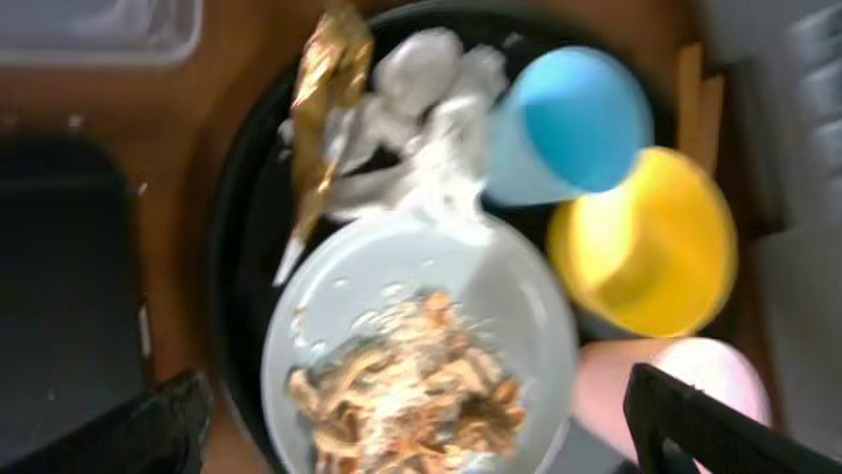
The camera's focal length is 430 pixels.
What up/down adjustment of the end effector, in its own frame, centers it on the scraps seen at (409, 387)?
11.4 centimeters down
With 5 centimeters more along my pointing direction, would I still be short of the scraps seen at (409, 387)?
yes
